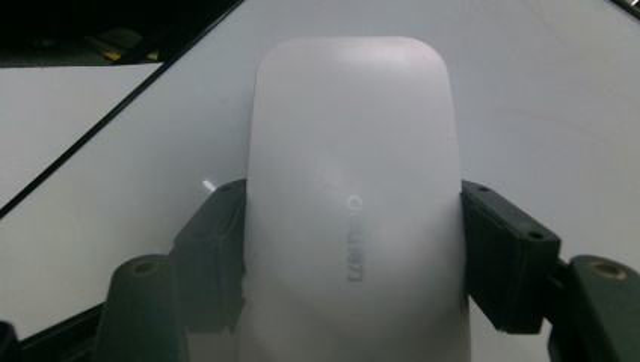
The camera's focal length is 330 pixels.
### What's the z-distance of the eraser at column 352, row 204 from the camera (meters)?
0.086

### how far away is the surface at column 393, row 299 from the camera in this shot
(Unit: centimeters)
8.2

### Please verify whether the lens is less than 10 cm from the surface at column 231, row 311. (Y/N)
Y

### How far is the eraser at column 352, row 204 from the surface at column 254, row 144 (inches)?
1.3

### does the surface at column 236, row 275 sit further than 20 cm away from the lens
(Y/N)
N

